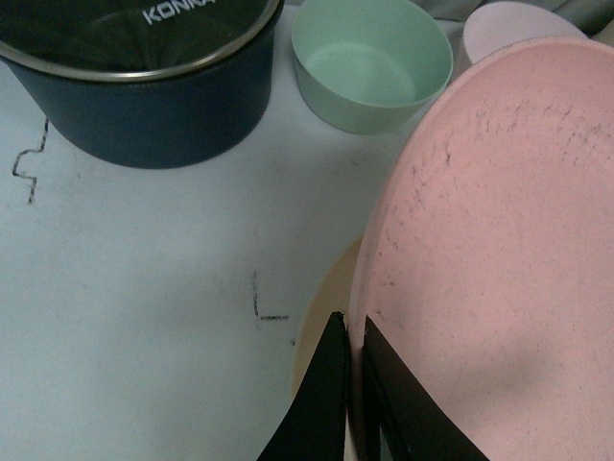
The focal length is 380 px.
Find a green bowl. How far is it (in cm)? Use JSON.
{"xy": [374, 58], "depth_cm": 32.1}
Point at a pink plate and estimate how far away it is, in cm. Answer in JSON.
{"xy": [484, 274], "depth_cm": 13.4}
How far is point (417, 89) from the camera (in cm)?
30.1
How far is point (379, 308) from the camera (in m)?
0.11
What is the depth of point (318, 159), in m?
0.28
